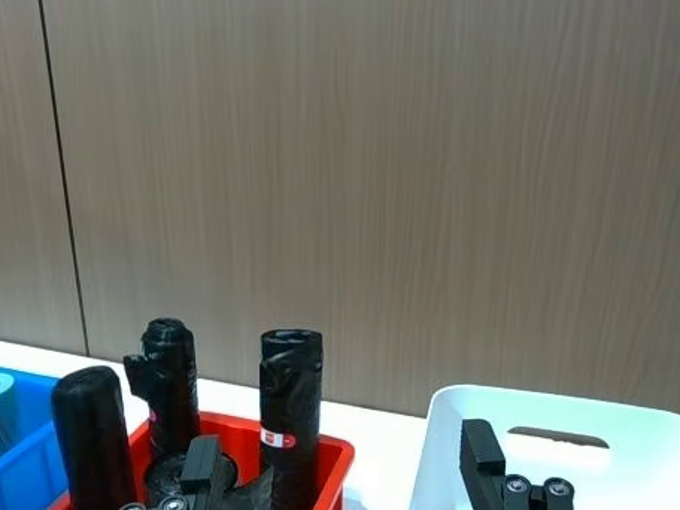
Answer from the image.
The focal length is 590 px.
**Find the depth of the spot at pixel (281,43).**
Somewhere near 55.9 centimeters.

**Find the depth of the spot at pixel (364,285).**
Somewhere near 60.5 centimeters.

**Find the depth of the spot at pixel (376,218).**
Somewhere near 58.1 centimeters.

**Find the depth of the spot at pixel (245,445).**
Somewhere near 48.3 centimeters.

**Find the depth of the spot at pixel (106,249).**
Somewhere near 68.6 centimeters.

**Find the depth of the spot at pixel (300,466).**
Somewhere near 42.9 centimeters.

